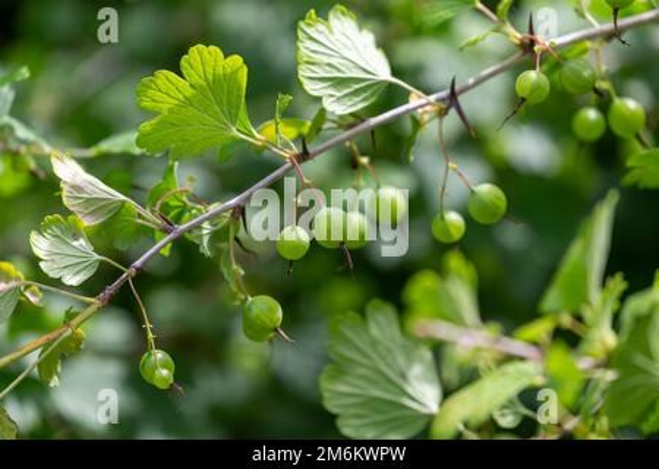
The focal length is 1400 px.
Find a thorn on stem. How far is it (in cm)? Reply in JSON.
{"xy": [460, 109], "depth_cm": 32.0}
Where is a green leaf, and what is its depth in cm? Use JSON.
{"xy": [378, 377], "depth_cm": 37.5}
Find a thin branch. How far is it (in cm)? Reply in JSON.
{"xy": [488, 342], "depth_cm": 40.8}
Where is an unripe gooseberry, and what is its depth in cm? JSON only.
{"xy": [261, 317], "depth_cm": 30.5}
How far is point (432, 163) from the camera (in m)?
0.52
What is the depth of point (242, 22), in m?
0.55
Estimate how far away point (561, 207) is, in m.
0.54
